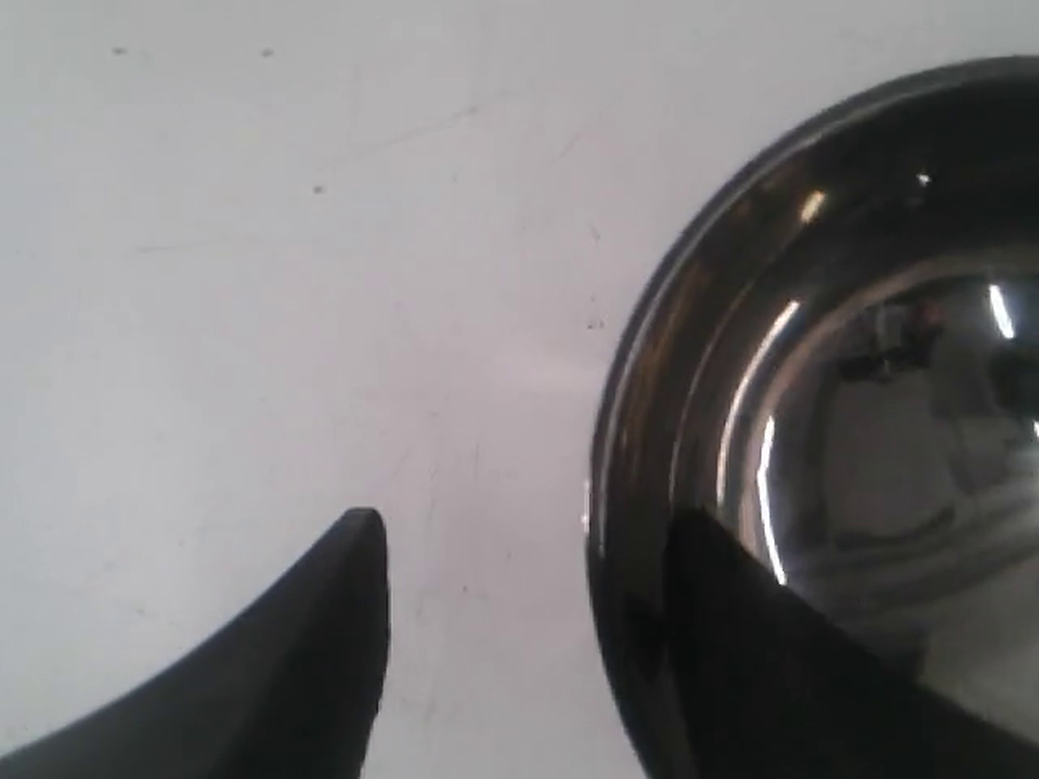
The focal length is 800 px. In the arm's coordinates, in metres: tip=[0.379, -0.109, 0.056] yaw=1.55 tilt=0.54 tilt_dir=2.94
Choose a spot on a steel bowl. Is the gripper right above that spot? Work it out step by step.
Steel bowl: pixel (844, 408)
Spot straight below the gripper: (499, 546)
Offset right in the picture ≈ 0.055 m
Offset up in the picture ≈ 0.025 m
Picture right, in the arm's axes = (cos(yaw), sin(yaw)) = (cos(1.55), sin(1.55)) = (0.021, 1.000)
Picture up, in the arm's axes = (-sin(yaw), cos(yaw)) = (-1.000, 0.021)
Move = offset right * picture right + offset up * picture up = 0.055 * (0.021, 1.000) + 0.025 * (-1.000, 0.021) = (-0.024, 0.056) m
Goal = tip + move = (0.379, -0.109) + (-0.024, 0.056) = (0.355, -0.053) m
Length of the move = sqrt((-0.024)^2 + 0.056^2) = 0.061 m
Lined up (within 0.02 m)? 0.061 >= 0.02, so no
